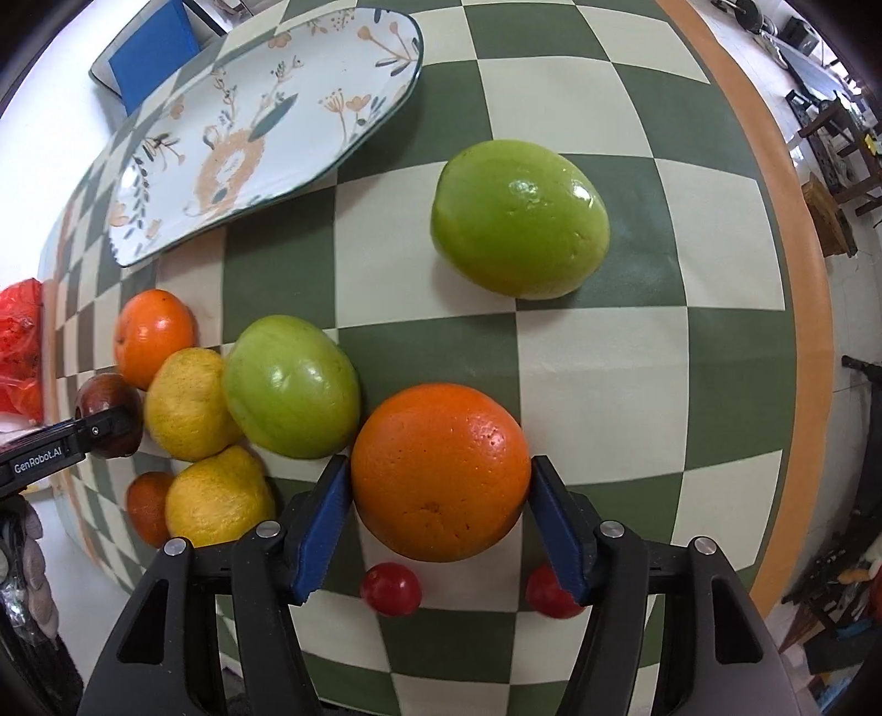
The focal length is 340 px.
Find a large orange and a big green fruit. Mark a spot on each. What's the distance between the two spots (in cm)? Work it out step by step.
Large orange: at (441, 473), depth ≈ 9.2 cm
Big green fruit: at (518, 218), depth ≈ 8.6 cm
Gap across the image ≈ 7.4 cm
Depth gap = 9.2 − 8.6 = 0.6 cm
Straight-line distance = √(gap across the image² + depth gap²) = √(7.4² + 0.6²) = 7.4 cm
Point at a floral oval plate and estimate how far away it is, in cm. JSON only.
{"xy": [264, 127], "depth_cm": 14.7}
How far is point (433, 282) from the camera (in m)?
0.14
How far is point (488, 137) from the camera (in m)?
0.13
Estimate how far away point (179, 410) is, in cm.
12.0
